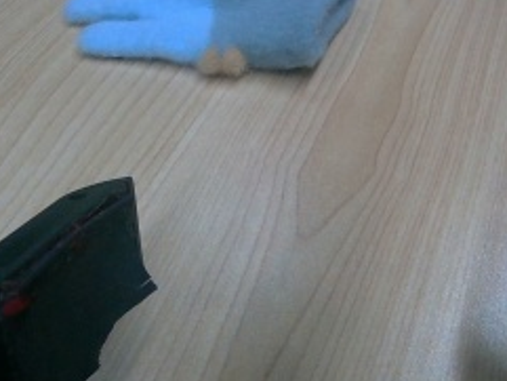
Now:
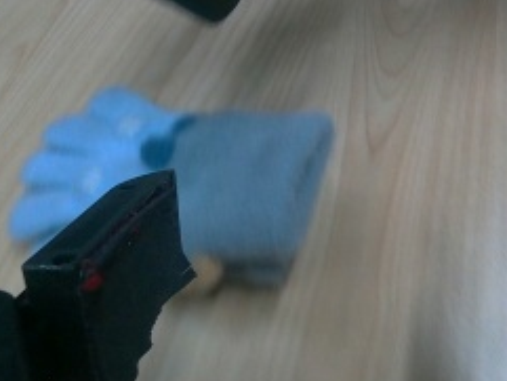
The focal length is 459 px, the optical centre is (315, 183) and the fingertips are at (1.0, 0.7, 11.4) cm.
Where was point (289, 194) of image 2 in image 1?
[322, 12]
